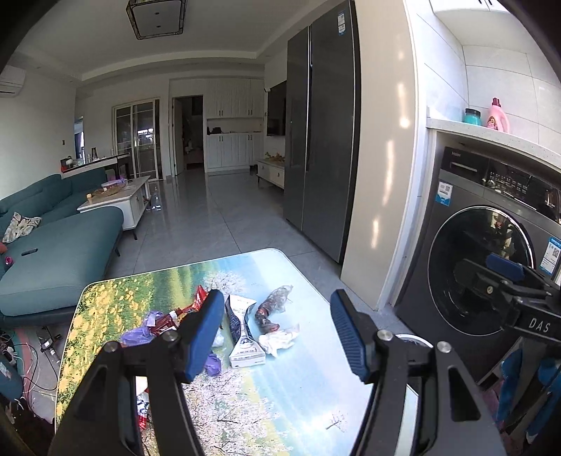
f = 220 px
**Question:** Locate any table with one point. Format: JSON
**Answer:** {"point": [281, 396]}

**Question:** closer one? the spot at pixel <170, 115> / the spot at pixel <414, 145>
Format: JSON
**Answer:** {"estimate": "spot at pixel <414, 145>"}

